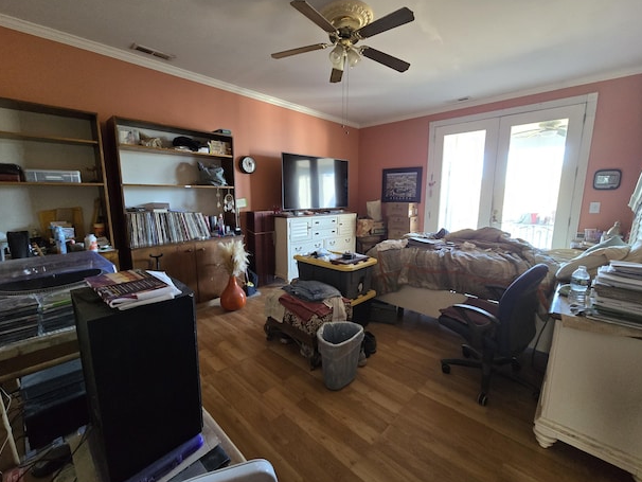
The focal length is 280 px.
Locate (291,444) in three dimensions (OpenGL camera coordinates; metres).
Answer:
(-0.16, -1.08, -1.47)

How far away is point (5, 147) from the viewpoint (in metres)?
2.13

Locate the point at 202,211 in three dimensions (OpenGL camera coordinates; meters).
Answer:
(-1.46, 0.37, -3.38)

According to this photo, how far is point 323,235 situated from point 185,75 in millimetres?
2643

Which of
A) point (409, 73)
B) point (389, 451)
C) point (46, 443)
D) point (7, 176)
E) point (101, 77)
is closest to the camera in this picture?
point (46, 443)

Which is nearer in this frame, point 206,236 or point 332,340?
point 332,340

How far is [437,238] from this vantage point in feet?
10.1

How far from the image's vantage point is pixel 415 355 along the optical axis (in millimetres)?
2249

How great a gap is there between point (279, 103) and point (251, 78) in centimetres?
82

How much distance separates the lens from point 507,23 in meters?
2.19

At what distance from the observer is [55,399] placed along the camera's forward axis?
0.90 meters

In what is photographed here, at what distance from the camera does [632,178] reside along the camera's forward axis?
3.06 meters

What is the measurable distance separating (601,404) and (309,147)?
14.0 ft

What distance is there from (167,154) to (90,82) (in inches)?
32.8

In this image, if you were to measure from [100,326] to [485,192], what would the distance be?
4.52m

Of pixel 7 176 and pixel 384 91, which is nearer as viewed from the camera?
pixel 7 176

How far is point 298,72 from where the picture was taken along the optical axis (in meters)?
3.03

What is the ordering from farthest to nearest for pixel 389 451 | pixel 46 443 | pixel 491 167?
pixel 491 167 → pixel 389 451 → pixel 46 443

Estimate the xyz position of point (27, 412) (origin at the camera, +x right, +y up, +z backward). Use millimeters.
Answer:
(-946, -551, -873)

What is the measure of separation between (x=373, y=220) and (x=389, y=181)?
80 cm

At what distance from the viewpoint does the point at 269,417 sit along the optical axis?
5.33 ft

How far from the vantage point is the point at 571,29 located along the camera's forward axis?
2.25 m

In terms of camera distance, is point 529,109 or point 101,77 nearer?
point 101,77
